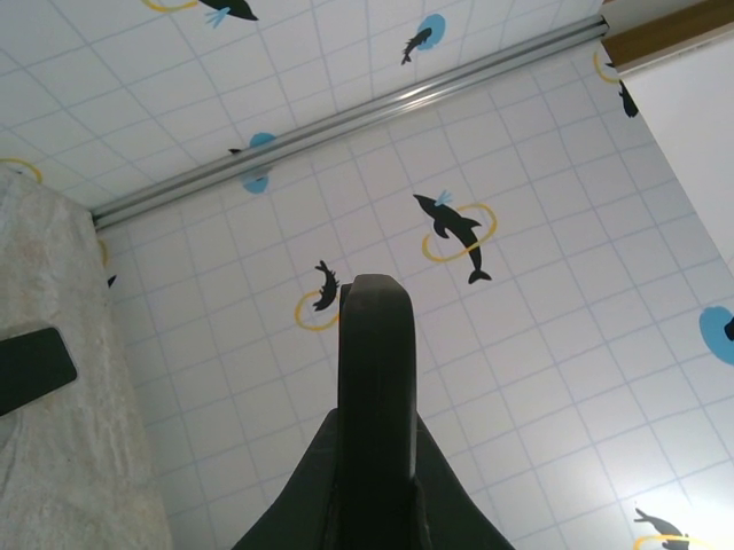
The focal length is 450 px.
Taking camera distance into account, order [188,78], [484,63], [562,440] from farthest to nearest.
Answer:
1. [484,63]
2. [562,440]
3. [188,78]

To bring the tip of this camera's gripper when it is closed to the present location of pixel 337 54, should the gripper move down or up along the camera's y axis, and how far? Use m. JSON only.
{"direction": "up", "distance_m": 0.355}

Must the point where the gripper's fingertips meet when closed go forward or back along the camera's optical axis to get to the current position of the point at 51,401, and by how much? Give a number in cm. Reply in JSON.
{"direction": "forward", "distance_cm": 40.2}

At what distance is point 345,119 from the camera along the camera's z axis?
2.563ft

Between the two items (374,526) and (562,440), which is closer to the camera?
(374,526)

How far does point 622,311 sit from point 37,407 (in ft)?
2.646

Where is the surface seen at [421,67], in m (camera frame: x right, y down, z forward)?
(0.093, -0.351, 0.746)

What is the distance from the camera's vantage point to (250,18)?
0.535 meters

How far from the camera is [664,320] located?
0.711m

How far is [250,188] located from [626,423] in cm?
72.4

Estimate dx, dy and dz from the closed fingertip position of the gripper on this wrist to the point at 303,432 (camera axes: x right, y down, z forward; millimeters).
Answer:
(-100, 212, 611)

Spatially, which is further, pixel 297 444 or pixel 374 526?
pixel 297 444

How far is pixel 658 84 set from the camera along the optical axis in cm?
119.6

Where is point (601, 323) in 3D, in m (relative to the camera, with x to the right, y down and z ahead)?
(0.378, 0.074, 0.716)

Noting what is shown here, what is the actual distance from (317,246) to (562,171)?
44.0cm

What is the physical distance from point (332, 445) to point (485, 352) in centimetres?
67.9

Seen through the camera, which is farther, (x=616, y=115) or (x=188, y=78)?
(x=616, y=115)

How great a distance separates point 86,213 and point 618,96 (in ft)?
3.043

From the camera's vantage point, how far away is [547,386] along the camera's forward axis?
2.304ft

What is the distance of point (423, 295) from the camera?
741 millimetres

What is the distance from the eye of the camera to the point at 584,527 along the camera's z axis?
0.661m

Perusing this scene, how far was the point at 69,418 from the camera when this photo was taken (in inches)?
20.26

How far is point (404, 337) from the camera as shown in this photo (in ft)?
0.231

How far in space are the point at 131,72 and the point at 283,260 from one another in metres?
0.347

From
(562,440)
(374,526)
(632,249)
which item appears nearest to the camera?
(374,526)

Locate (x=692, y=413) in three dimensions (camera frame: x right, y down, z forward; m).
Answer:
(0.501, 0.209, 0.683)

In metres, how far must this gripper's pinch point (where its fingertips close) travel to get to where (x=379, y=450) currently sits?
0.028
